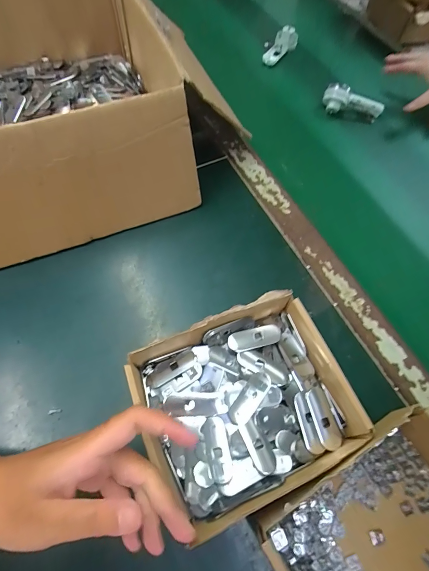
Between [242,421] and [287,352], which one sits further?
[287,352]

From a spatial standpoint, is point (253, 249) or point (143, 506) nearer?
point (143, 506)

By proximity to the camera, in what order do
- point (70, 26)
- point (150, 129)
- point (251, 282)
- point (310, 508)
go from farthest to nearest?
point (70, 26)
point (251, 282)
point (150, 129)
point (310, 508)

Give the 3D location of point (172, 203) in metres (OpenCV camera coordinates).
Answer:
(-0.050, -0.098, 0.388)

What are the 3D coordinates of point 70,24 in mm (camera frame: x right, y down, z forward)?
(-207, -375, 463)

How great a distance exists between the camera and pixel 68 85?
446 mm

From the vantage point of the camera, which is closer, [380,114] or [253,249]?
[253,249]

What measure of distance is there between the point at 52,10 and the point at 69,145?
0.949ft

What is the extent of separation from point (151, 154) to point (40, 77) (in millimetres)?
263

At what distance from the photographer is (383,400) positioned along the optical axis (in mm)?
317

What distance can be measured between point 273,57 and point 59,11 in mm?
338

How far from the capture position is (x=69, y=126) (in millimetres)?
291

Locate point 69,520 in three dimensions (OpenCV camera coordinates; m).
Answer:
(-0.082, 0.133, 0.183)

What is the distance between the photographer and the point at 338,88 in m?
0.49

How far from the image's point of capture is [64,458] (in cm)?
19.2

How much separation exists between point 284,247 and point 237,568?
1.019 ft

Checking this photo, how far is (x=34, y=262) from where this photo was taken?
14.38 inches

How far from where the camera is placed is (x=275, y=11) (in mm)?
1122

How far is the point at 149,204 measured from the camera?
1.239 feet

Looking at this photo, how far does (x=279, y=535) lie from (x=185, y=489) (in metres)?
0.08

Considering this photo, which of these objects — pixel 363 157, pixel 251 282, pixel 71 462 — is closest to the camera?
pixel 71 462

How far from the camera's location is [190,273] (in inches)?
14.62

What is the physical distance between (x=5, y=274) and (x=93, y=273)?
0.10 meters
